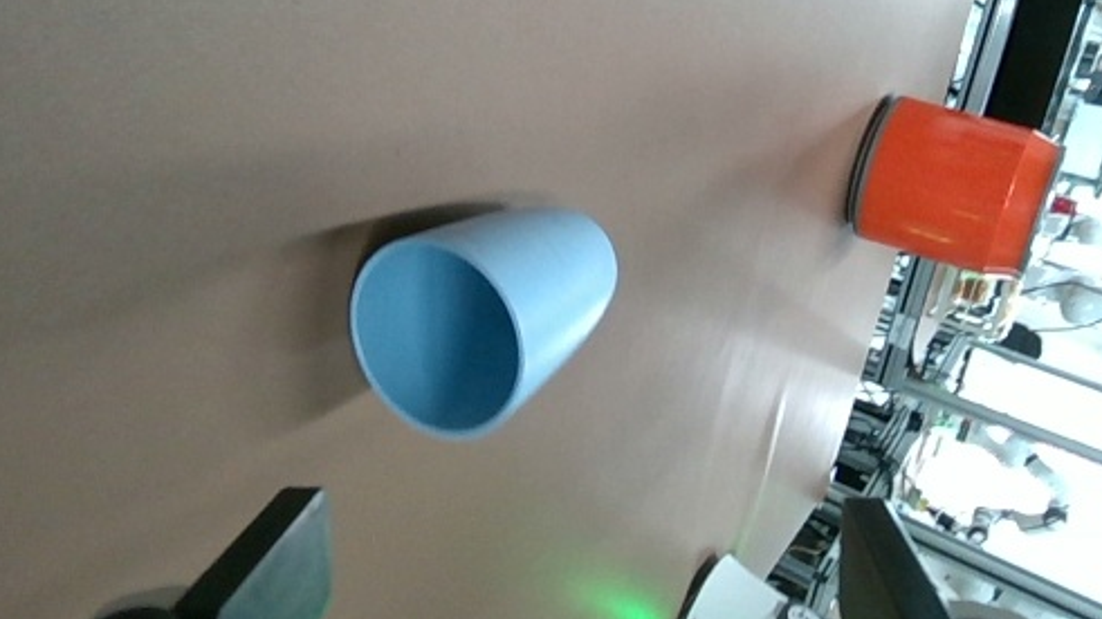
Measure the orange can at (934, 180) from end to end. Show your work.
Physical size ≈ 20.0 cm
Edges: (859, 159), (1040, 211)
Size in the image = sqrt((1040 - 859)^2 + (211 - 159)^2) = 188 px
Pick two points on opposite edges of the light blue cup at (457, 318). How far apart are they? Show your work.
Physical size ≈ 11.2 cm
Edges: (380, 396), (566, 210)
Size in the image = sqrt((566 - 380)^2 + (396 - 210)^2) = 263 px
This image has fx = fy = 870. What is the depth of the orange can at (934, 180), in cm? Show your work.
Depth = focal length * physical size / size in the image = 870 * 20.0 / 188 = 92.6 cm
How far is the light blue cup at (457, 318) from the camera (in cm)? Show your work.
Depth = focal length * physical size / size in the image = 870 * 11.2 / 263 = 37.0 cm
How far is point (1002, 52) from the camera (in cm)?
190.4
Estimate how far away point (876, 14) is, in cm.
89.3
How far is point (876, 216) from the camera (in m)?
1.014
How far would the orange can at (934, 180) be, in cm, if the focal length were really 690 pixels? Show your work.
Depth = focal length * physical size / size in the image = 690 * 20.0 / 188 = 73.4 cm
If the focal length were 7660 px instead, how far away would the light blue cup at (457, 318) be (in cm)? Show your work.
Depth = focal length * physical size / size in the image = 7660 * 11.2 / 263 = 326.2 cm
